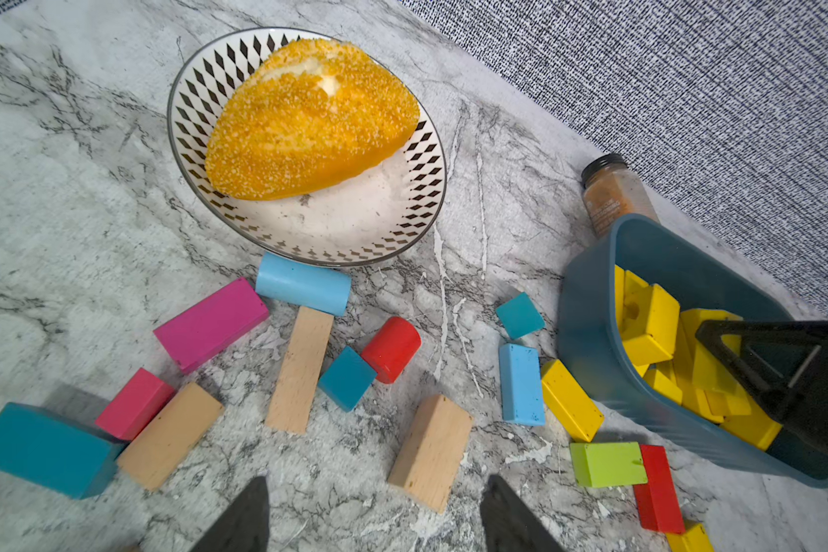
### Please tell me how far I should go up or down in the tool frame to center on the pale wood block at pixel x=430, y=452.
8.0 cm down

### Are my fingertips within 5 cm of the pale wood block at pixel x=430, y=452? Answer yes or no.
no

